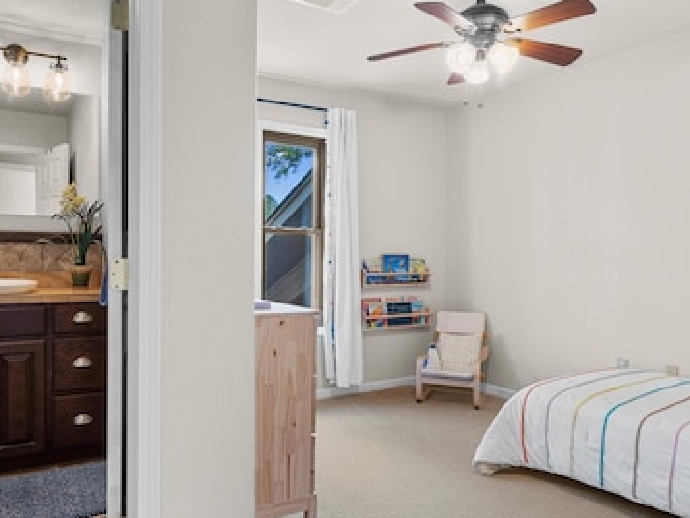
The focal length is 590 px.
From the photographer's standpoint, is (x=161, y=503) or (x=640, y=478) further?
(x=640, y=478)

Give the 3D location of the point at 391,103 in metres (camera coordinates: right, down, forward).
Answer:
(0.41, -1.36, 5.15)

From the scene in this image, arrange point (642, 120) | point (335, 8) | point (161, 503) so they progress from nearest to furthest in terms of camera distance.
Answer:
1. point (161, 503)
2. point (335, 8)
3. point (642, 120)

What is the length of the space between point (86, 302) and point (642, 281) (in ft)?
11.6

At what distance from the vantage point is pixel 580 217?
14.3 ft

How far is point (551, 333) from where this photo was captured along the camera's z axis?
4.56m

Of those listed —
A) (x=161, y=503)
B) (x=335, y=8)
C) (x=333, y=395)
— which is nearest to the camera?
(x=161, y=503)

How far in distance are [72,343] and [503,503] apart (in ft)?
7.94

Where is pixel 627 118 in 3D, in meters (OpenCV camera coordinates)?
(1.93, -0.96, 4.04)

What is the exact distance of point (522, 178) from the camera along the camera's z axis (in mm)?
4776

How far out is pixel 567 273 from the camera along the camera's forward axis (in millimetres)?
4453

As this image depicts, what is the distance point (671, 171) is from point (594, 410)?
70.1 inches

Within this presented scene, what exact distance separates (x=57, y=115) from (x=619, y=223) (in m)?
3.83

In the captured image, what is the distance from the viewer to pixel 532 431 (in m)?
3.16

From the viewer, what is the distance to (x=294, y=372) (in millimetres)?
2418

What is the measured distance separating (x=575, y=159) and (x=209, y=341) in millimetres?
3516

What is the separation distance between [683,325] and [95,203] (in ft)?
12.6

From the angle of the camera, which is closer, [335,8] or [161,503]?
[161,503]

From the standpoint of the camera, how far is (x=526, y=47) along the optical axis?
2983 mm

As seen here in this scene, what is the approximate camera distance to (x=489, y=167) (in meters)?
5.06

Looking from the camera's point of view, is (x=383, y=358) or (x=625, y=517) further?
(x=383, y=358)

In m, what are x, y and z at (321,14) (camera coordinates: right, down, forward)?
(-0.14, -1.42, 3.43)

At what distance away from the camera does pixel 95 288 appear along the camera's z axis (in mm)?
3564
